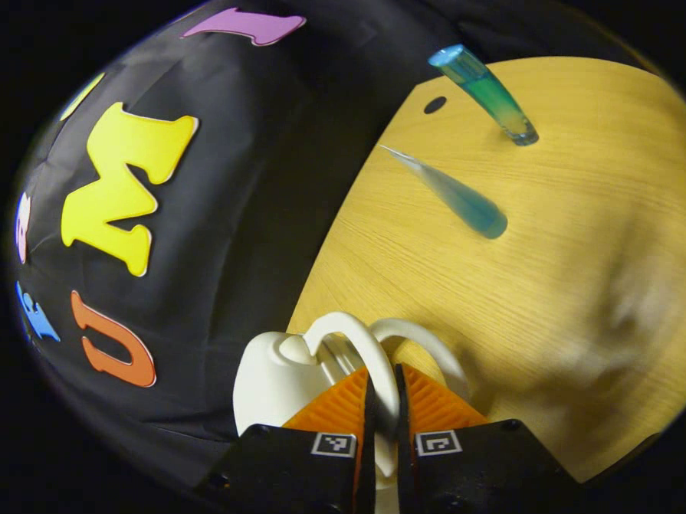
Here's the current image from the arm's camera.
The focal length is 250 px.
Is point (548, 224) nearer than 7 centimetres to the camera or not? Write 1 for yes and 0 for no.
=> 0
For point (287, 296) and point (440, 244), whose distance to the camera is larger?
=> point (287, 296)
How far into the scene is point (199, 201), counting from the camera? Give it in cm.
=> 37.1
Point (362, 178) is how far from the camera? Give it in cm.
=> 44.4
How far is point (287, 296) located from point (421, 308)? Give it in cm.
=> 33.9
How far away from the viewer does point (421, 308) sit? Give it in cm.
=> 22.1
